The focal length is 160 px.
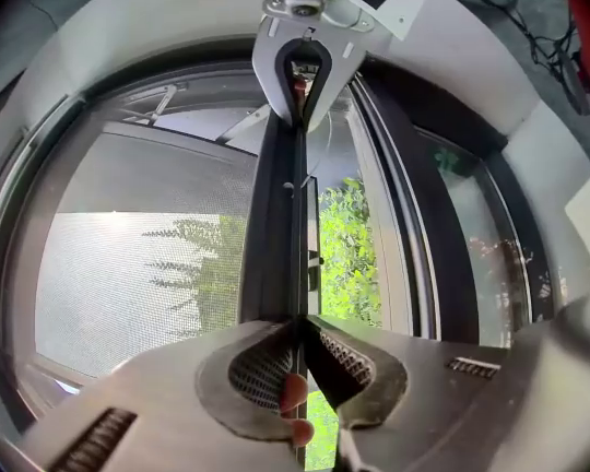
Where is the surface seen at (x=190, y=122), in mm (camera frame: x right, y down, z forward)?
(-303, -324, 377)

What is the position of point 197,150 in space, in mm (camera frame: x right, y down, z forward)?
(-300, -260, 431)

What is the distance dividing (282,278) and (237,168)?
49.3 cm

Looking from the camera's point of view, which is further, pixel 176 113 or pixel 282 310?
pixel 176 113

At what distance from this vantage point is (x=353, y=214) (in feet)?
1.838

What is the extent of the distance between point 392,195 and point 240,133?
0.447 m

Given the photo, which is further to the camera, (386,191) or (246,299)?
(386,191)

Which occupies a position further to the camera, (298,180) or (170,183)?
(170,183)

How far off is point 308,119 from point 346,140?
1.560ft

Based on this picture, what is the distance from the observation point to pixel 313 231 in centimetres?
51.8

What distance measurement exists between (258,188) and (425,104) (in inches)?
22.07

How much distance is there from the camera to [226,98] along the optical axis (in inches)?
12.92

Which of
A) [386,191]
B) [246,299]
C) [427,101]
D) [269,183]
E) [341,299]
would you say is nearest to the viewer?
[246,299]

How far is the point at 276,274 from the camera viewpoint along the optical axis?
114 millimetres

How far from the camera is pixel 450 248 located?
0.411ft

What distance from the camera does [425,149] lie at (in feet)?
0.620

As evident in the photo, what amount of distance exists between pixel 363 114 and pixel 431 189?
17.1 cm

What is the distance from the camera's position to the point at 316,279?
1.517 ft

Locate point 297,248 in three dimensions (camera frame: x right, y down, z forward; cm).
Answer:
(0.2, 0.9, 12.2)

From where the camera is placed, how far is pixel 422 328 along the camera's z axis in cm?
11.0

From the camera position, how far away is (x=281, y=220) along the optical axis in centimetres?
12.6

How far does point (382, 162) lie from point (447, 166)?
61.3cm

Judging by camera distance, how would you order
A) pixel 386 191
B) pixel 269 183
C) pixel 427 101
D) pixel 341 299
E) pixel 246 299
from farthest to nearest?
pixel 341 299 > pixel 427 101 > pixel 386 191 > pixel 269 183 > pixel 246 299
